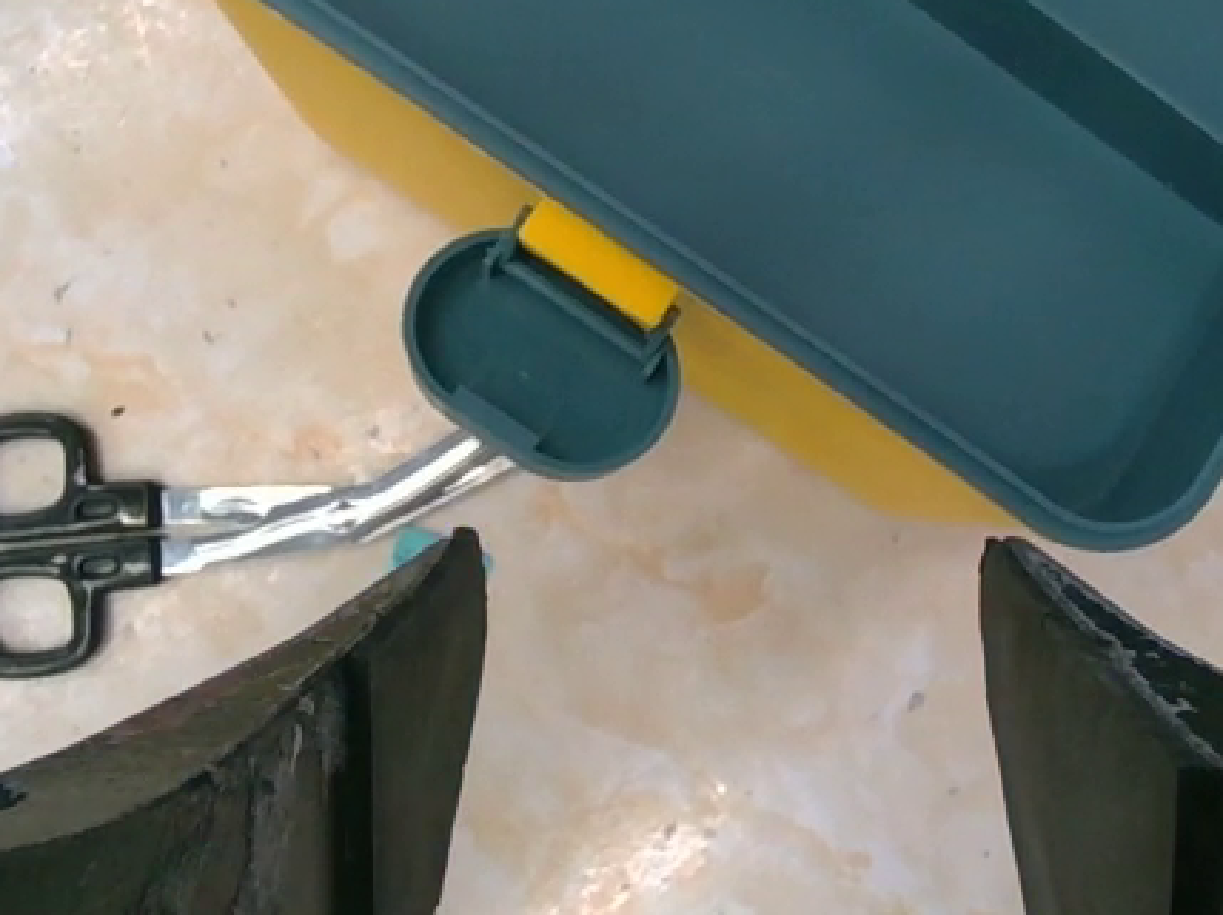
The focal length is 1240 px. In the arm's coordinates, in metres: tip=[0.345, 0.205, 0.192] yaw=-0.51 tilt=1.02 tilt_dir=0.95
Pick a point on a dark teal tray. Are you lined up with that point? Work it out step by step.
Dark teal tray: at (953, 1)
Spot straight below the gripper: (617, 562)
Offset right in the picture ≈ 0.050 m
Offset up in the picture ≈ 0.103 m
Picture right, in the arm's axes = (cos(yaw), sin(yaw)) = (cos(-0.51), sin(-0.51)) = (0.873, -0.488)
Picture up, in the arm's axes = (-sin(yaw), cos(yaw)) = (0.488, 0.873)
Move = offset right × picture right + offset up × picture up = 0.050 × (0.873, -0.488) + 0.103 × (0.488, 0.873) = (0.094, 0.066) m
Target = tip + move = (0.345, 0.205) + (0.094, 0.066) = (0.439, 0.271) m
Distance to move = √(0.094² + 0.066²) = 0.115 m
Lined up (within 0.02 m)? 0.115 ≥ 0.02, so no
